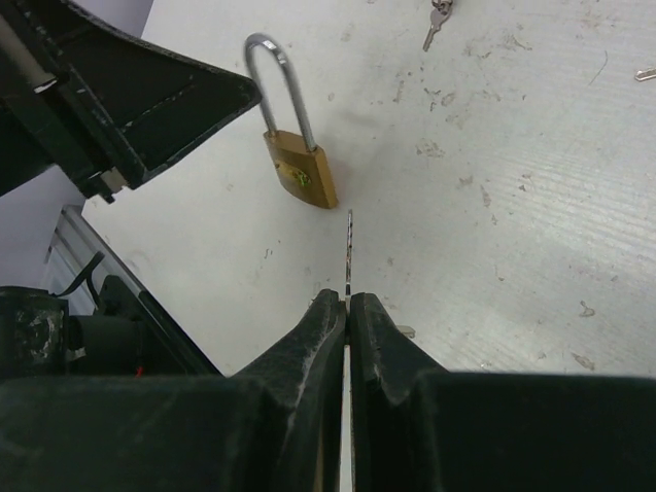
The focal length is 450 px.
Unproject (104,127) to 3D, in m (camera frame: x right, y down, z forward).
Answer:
(-0.090, -0.048, 0.186)

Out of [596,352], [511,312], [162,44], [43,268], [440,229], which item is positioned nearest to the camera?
[596,352]

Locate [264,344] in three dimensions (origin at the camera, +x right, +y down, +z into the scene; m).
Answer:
(-0.048, 0.076, 0.347)

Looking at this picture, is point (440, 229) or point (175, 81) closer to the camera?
point (175, 81)

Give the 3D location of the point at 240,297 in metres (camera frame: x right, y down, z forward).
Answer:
(-0.071, 0.043, 0.374)

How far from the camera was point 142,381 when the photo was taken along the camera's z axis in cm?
3.5

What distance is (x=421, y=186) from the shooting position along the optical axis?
27.4 centimetres

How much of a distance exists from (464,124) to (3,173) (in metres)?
0.227

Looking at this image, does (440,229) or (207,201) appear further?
(207,201)

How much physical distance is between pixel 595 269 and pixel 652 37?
11.4cm

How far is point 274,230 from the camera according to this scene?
35.8 cm

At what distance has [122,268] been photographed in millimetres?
510

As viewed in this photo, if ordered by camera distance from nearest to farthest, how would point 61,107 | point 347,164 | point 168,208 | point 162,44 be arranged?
point 61,107
point 347,164
point 168,208
point 162,44

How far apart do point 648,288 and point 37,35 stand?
267mm

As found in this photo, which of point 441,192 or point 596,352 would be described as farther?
point 441,192

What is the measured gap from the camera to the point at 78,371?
1.292 feet

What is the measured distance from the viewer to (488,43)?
25.8cm

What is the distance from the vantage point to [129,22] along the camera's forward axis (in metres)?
0.590

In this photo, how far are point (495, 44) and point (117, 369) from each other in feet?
1.320

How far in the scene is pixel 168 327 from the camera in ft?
1.417

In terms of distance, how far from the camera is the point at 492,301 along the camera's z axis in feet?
0.773

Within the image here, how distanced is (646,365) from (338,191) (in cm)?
20.9

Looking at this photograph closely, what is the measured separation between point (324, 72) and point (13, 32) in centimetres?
22.1
